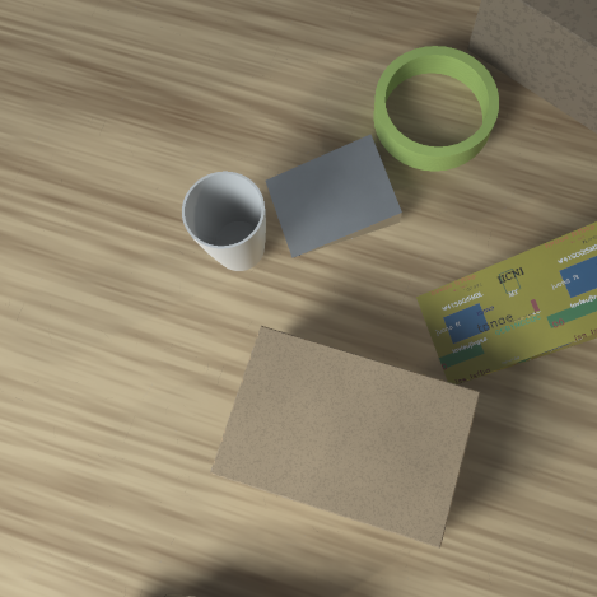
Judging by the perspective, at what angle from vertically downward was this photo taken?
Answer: about 15 degrees
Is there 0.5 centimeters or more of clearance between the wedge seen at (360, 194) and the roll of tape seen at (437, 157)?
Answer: yes
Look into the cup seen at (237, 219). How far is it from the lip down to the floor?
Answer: about 6.5 centimeters
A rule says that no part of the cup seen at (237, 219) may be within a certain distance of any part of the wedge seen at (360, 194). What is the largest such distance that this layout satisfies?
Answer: about 1.5 centimeters
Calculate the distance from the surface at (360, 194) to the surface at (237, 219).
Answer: about 9.1 centimeters
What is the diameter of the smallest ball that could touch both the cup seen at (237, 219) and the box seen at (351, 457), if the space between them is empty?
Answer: about 5.0 centimeters
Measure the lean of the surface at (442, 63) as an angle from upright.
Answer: about 0 degrees
